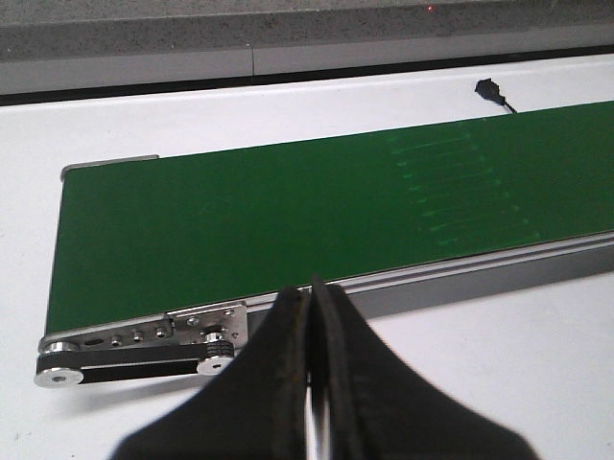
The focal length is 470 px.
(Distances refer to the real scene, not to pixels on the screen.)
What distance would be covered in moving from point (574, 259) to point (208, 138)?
37.7 cm

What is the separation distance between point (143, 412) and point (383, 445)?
335 millimetres

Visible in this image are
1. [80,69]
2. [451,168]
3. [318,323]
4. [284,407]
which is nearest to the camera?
[284,407]

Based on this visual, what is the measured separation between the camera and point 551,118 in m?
0.460

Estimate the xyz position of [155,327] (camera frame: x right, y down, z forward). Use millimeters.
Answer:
(-101, 79, 314)

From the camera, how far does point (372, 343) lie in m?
0.086

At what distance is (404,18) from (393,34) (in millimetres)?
24

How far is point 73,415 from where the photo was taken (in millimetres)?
336

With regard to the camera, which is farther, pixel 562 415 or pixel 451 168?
pixel 451 168

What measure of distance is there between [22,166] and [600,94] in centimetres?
68.5

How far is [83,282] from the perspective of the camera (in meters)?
0.327

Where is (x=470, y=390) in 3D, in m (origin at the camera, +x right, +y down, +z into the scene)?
(0.123, 0.138, 0.359)

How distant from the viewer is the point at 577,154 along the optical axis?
16.89 inches

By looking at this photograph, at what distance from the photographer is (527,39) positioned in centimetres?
63.2

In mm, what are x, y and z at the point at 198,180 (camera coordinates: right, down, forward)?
(-92, -23, 393)

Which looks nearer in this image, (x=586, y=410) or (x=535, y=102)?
(x=586, y=410)

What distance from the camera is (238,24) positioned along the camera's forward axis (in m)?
0.522

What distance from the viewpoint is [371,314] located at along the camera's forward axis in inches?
15.36

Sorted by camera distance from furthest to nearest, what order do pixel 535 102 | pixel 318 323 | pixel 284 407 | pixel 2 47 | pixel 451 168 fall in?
pixel 535 102 > pixel 2 47 > pixel 451 168 > pixel 318 323 > pixel 284 407

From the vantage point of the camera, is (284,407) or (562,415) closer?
(284,407)

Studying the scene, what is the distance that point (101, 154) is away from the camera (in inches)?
19.70

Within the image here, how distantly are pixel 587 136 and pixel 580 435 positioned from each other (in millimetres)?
261

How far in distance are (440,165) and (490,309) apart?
0.428 ft
